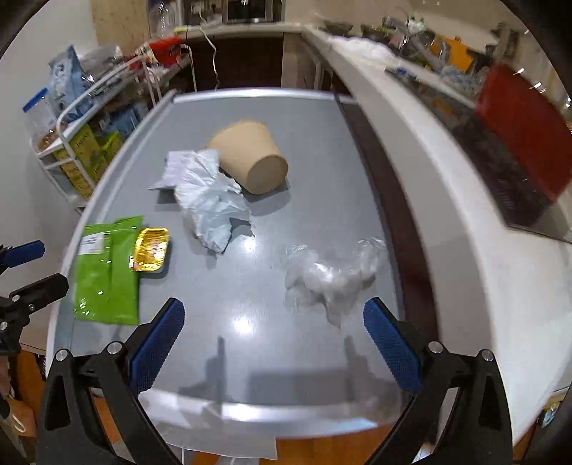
the point at (x=171, y=230) depth value: 21.9 centimeters
lens-to-point at (x=394, y=280) distance: 19.6 centimeters
viewer distance to the point at (x=382, y=391): 14.2 centimeters
the point at (x=163, y=213) / the point at (x=407, y=317) distance: 27.6 centimeters
the point at (x=287, y=335) z-depth: 17.1 centimeters
farther item, the point at (x=163, y=213) vs the point at (x=226, y=179): the point at (x=163, y=213)
